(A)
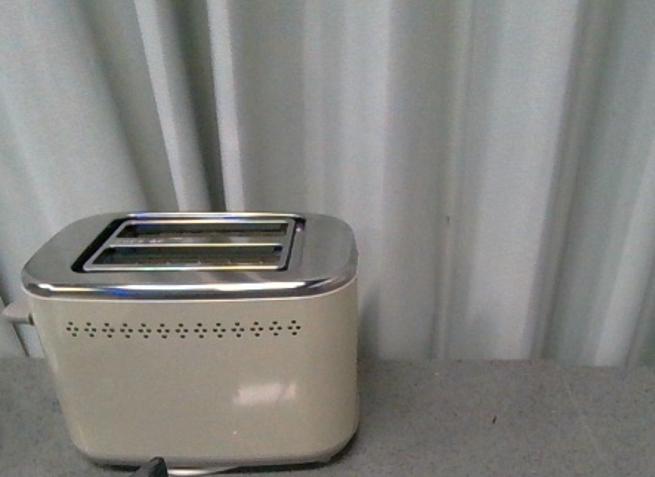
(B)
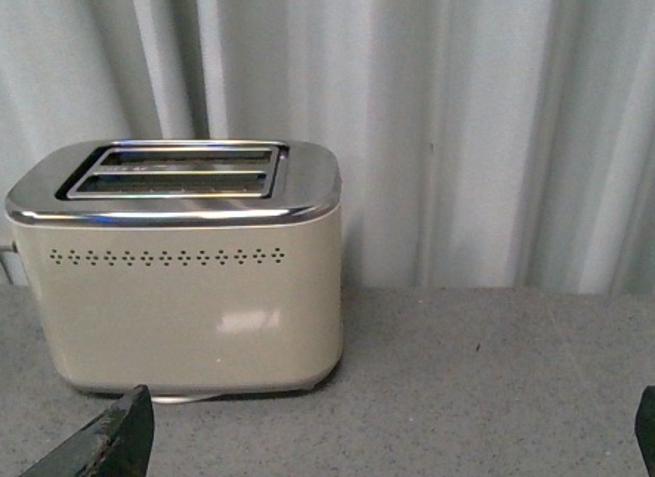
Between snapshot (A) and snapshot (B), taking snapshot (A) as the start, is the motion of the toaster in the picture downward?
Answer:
no
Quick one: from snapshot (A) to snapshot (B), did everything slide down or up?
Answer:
up
